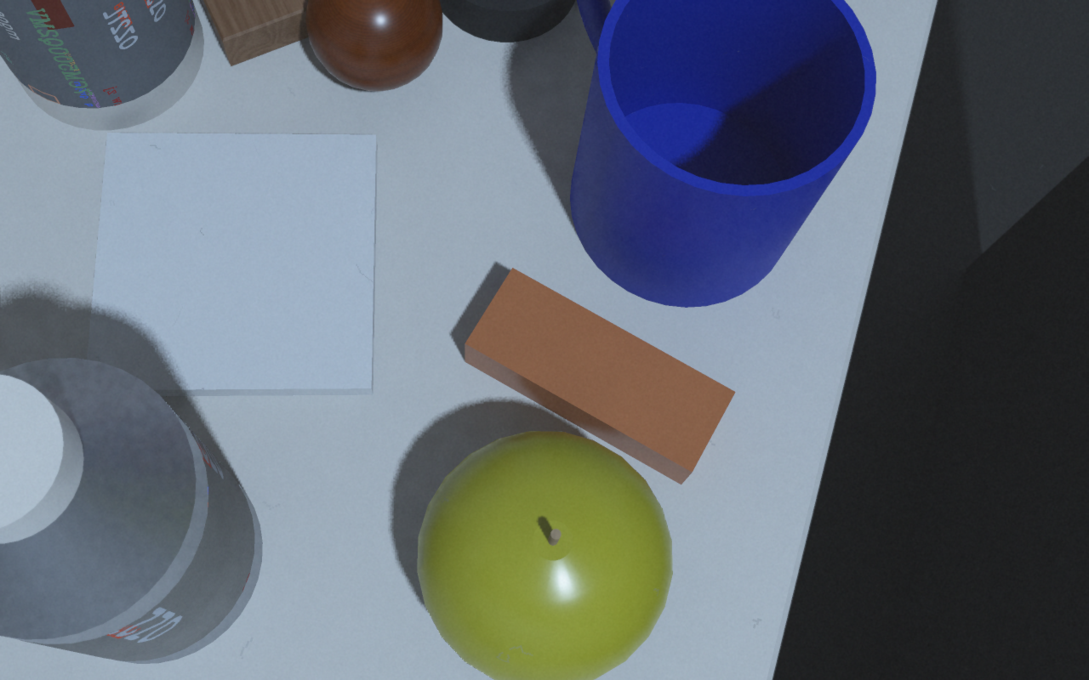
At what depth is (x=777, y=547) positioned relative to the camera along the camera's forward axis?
0.371 metres

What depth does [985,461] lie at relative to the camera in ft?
3.456

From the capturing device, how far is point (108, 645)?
0.947 ft

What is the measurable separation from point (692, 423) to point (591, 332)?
40 millimetres

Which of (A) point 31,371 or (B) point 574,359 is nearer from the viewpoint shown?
(A) point 31,371

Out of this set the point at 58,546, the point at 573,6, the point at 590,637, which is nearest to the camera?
the point at 58,546

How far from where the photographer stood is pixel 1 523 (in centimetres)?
22.5

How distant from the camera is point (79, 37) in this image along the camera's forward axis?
1.140 ft

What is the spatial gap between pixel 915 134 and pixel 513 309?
1070 millimetres

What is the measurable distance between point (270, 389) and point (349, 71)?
100mm

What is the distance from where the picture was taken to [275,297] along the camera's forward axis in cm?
37.7

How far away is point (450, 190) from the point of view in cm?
40.0

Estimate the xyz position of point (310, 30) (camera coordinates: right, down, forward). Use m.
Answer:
(-0.072, -0.095, 0.382)

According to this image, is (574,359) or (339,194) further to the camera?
(339,194)

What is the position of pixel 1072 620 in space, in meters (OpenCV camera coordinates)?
(0.340, 0.181, 0.802)

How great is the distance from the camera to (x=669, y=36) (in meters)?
0.367

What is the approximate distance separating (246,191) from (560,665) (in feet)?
0.583
